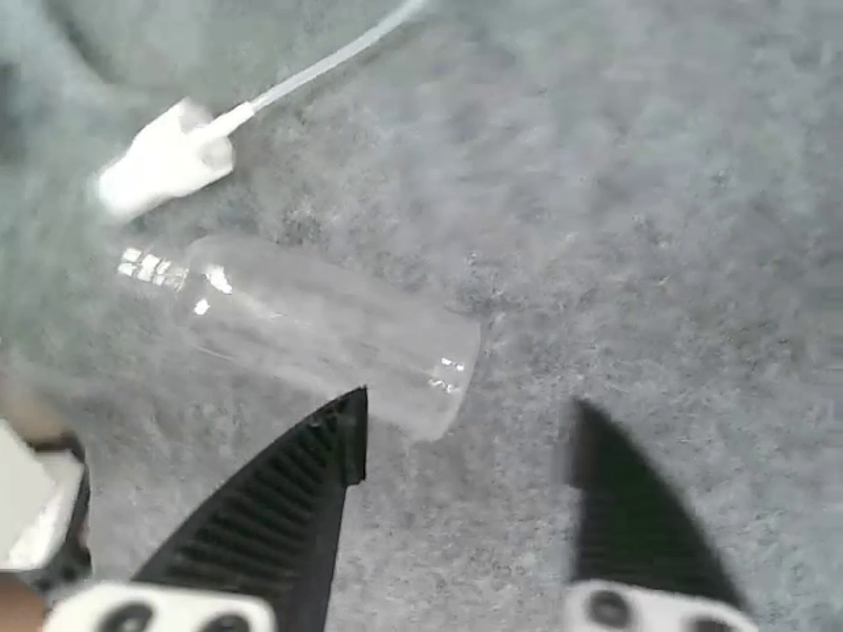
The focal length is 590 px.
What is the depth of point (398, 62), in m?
0.182
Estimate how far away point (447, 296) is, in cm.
21.2
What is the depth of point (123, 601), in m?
0.073
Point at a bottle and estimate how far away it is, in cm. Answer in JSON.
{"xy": [291, 316], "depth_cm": 21.7}
